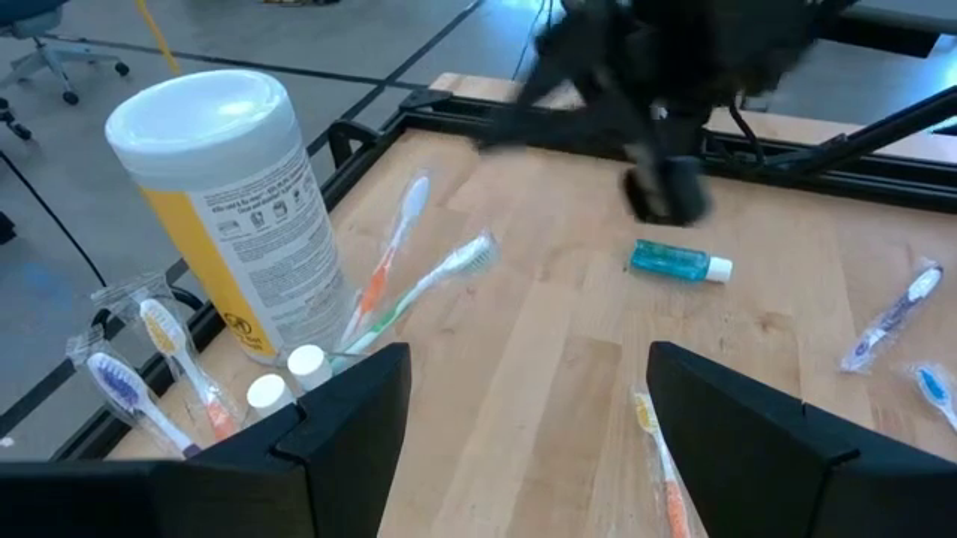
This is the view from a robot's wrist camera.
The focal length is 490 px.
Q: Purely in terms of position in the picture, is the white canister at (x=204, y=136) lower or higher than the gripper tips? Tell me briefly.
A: The white canister at (x=204, y=136) is higher in the picture.
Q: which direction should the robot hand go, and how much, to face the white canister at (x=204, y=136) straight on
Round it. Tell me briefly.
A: Correction is 17 cm left and 4 cm up.
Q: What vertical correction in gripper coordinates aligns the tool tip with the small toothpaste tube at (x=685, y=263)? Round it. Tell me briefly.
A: Move 9 cm down.
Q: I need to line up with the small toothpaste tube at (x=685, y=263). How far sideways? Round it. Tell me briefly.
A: About 18 cm right.
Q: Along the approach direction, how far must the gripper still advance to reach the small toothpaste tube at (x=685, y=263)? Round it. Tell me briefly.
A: Around 33 cm to go.
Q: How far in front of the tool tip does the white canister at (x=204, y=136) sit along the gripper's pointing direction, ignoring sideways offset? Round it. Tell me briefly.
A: Estimated 18 cm.
